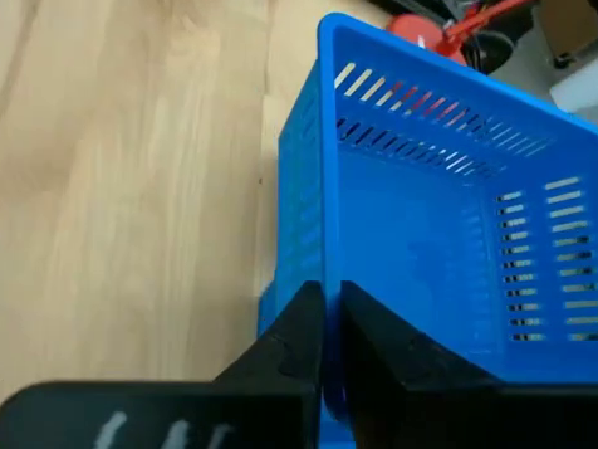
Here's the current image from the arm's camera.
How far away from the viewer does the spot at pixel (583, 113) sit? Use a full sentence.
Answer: As far as I can tell, the spot at pixel (583, 113) is 278.1 cm from the camera.
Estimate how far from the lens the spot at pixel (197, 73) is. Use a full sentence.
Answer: The range from the camera to the spot at pixel (197, 73) is 34.4 cm.
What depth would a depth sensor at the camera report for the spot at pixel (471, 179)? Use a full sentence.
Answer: In camera coordinates, the spot at pixel (471, 179) has a depth of 21.4 cm.
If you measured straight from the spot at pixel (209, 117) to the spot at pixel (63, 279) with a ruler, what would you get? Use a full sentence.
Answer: The straight-line distance between the spot at pixel (209, 117) and the spot at pixel (63, 279) is 16.8 cm.
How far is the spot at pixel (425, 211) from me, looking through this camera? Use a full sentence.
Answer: In this image, the depth of the spot at pixel (425, 211) is roughly 19.8 cm.
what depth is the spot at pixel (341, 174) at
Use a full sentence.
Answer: The distance between the lens and the spot at pixel (341, 174) is 17.9 cm.
